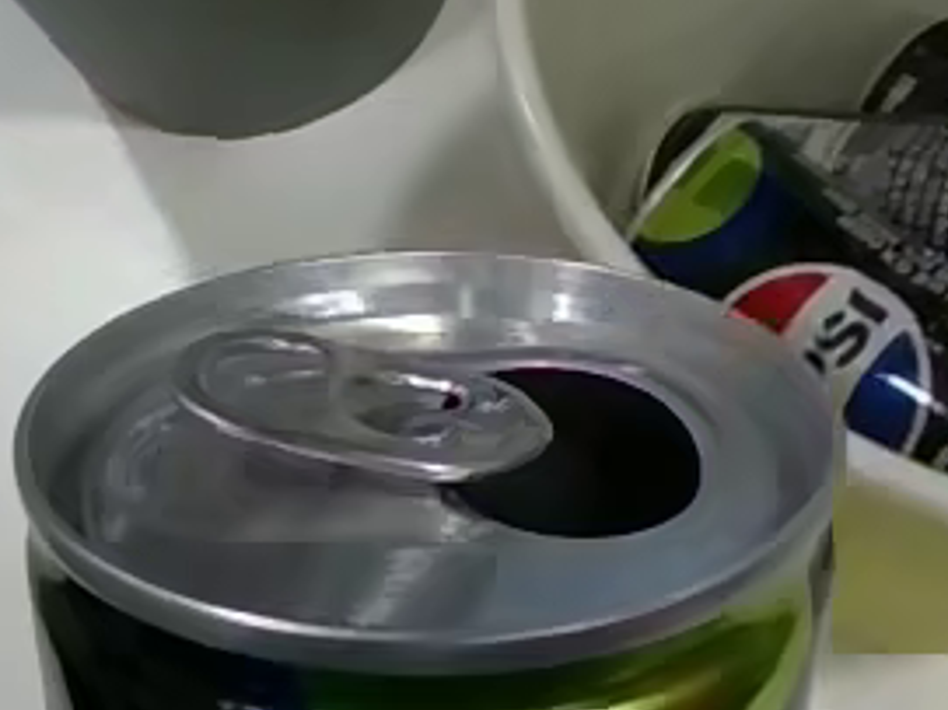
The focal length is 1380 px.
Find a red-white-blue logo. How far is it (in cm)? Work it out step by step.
Position in the image: (869, 355)
Endpoints: (777, 269), (925, 413)
Size in the image = sqrt((925 - 777)^2 + (413 - 269)^2) = 206 px
Actual size ≈ 4.0 cm
Distance from the camera = focal length * actual size / size in the image = 1380 * 4.0 / 206 = 26.8 cm
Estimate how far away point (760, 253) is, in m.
0.27
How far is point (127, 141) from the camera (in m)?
0.50
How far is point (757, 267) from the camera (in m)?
0.27
